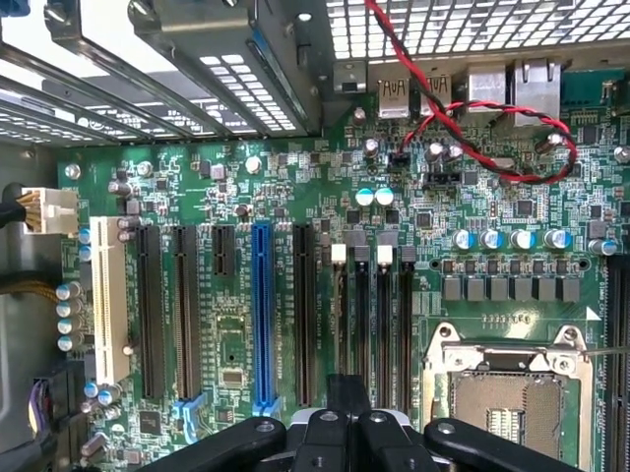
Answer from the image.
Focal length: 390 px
Prompt: What's farther from the viewpoint: the green motherboard near 295,176 or the spot at pixel 122,45?
Response: green motherboard near 295,176

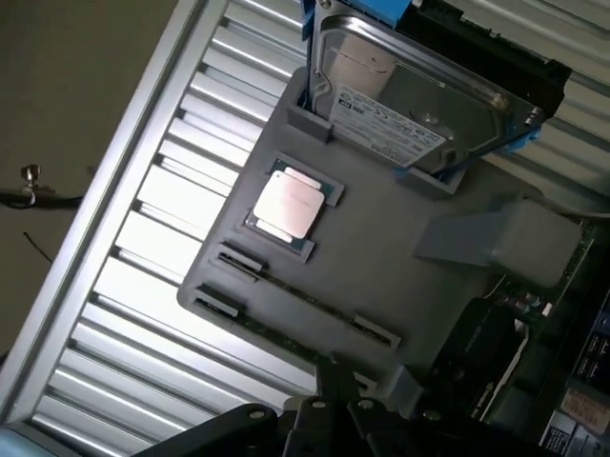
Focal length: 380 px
Prompt: What's farther from the viewpoint: the spot at pixel 124,293 or the spot at pixel 341,118?
Response: spot at pixel 124,293

